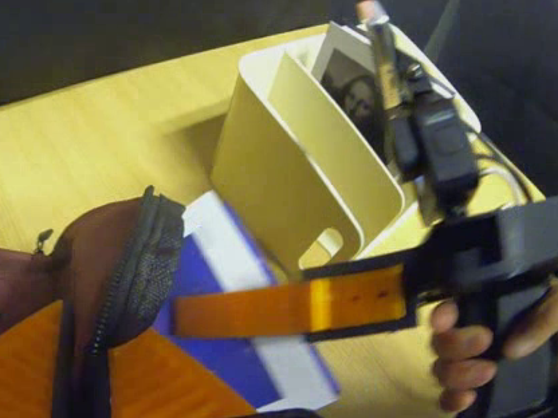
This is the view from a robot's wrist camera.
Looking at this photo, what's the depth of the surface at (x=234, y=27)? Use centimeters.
About 73.0 centimeters from the camera.
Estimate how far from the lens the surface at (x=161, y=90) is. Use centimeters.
The surface at (x=161, y=90) sits about 65.3 centimeters away.
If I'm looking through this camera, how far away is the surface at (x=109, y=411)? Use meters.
Approximately 0.082 meters.
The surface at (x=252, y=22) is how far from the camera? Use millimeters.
I'd say 752 millimeters.
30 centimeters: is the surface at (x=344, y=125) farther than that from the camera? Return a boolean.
True
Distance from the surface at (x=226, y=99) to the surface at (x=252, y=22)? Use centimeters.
I get 20.5 centimeters.
